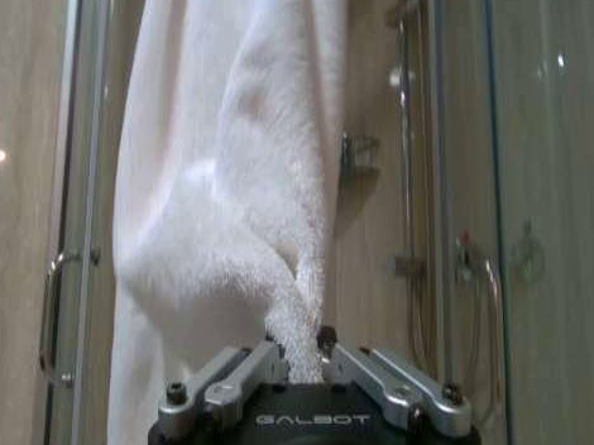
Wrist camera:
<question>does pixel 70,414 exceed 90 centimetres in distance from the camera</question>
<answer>no</answer>
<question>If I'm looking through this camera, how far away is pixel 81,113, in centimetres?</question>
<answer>Depth: 66.6 centimetres.</answer>
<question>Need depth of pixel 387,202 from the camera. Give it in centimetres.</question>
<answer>Close to 119.4 centimetres.</answer>
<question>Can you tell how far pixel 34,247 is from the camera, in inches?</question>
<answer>It's about 37.0 inches away.</answer>
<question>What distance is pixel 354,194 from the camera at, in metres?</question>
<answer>1.321 metres from the camera.</answer>
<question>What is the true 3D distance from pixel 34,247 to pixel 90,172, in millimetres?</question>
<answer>433 millimetres or so.</answer>
